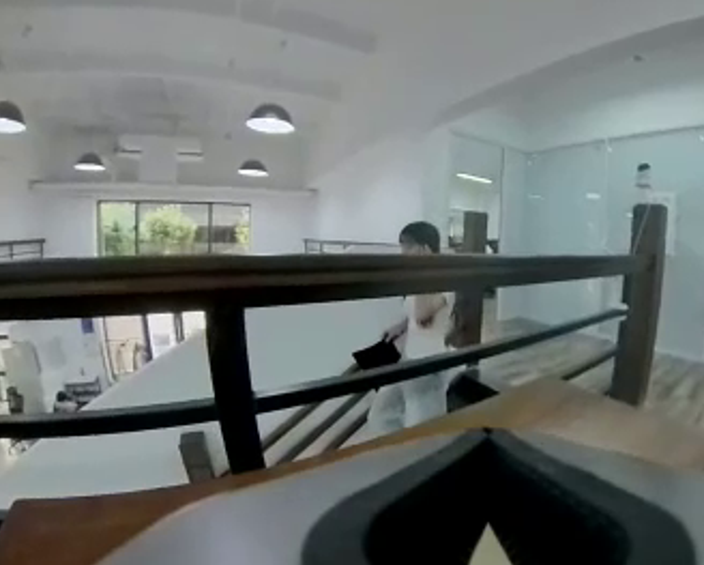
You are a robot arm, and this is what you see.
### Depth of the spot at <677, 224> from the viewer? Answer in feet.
About 6.6 feet from the camera.

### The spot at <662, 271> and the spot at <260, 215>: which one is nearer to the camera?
The spot at <662, 271> is the nearer one.

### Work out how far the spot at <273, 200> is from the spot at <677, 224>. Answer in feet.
They're about 19.4 feet apart.

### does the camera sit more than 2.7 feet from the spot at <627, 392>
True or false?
true

